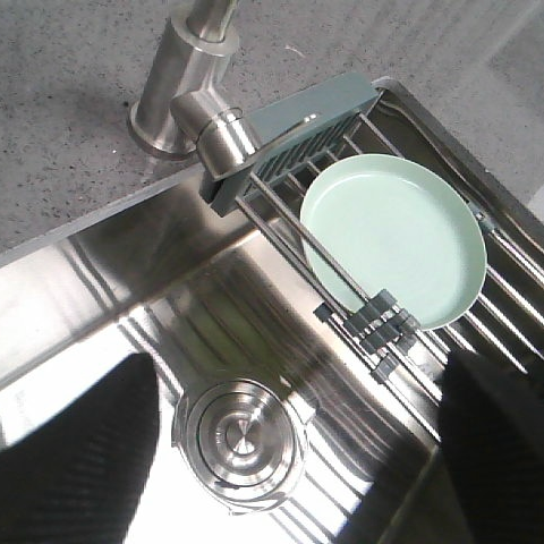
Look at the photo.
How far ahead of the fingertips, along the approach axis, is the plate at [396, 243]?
around 0.411 m
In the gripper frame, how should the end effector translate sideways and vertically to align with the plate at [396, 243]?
right: 0.096 m and down: 0.125 m
